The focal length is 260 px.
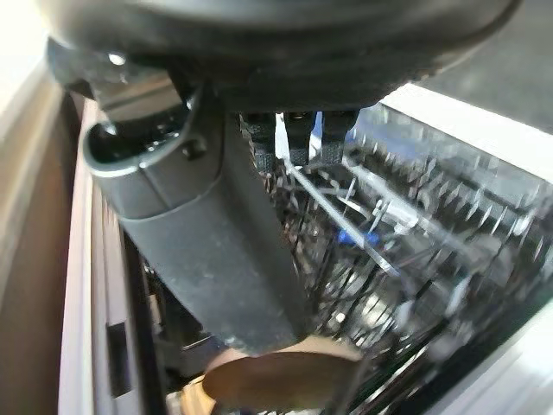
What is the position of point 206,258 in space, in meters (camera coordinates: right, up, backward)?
(-0.017, -0.010, -0.062)

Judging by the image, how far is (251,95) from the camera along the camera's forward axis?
63mm

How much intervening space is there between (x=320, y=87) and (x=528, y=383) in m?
0.201

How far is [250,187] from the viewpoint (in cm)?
6.5

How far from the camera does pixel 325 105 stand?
72 mm

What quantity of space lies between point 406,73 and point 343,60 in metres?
0.016

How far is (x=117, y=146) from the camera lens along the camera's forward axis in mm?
51

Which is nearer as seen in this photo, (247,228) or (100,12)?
(100,12)

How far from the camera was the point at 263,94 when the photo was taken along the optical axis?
0.063 m

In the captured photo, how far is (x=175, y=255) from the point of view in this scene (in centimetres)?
6.1

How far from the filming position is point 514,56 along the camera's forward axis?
204 millimetres

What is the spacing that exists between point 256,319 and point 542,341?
19.4 centimetres

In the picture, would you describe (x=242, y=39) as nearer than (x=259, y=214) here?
Yes

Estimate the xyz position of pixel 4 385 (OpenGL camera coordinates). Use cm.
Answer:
(-14.6, -9.1, -13.6)

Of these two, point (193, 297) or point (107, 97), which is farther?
point (193, 297)

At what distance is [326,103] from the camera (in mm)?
70

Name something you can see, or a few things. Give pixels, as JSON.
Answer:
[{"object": "wire rack", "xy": [416, 234]}, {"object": "tan plate", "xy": [286, 376]}]

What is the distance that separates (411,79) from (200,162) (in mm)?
51
